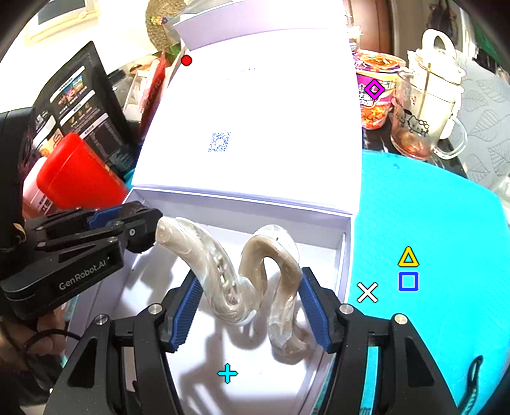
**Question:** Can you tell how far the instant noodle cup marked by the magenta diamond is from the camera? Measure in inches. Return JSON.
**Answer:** {"estimate_in": 7.1}

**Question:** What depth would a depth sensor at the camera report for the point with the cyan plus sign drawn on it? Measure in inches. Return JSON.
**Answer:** {"estimate_in": 4.8}

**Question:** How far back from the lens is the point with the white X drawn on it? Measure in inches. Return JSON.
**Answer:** {"estimate_in": 5.2}

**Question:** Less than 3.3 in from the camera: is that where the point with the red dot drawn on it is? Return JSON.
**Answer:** {"estimate": false}

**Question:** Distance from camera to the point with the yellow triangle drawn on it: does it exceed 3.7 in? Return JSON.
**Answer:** {"estimate": true}

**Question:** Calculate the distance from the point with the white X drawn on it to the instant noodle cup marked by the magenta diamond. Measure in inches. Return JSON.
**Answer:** {"estimate_in": 9.8}

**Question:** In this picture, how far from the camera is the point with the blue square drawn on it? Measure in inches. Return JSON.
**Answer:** {"estimate_in": 4.8}

